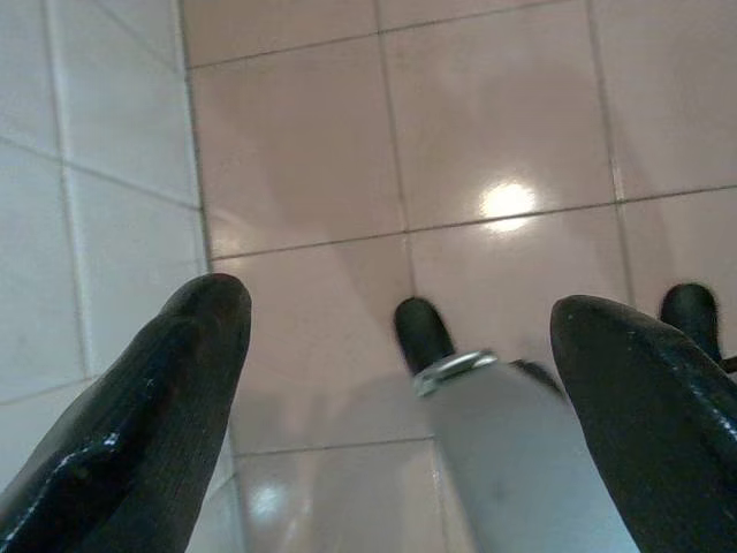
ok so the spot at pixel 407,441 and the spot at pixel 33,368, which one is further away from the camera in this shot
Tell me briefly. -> The spot at pixel 407,441, by depth.
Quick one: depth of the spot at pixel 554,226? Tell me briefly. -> 0.628 m or so.
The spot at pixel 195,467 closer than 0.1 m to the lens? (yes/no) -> yes
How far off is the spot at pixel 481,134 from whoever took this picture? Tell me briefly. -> It's 0.639 m away.
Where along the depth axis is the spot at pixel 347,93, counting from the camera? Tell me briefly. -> Close to 0.659 m.
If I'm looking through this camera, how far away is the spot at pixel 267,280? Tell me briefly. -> The camera is 0.674 m from the spot at pixel 267,280.
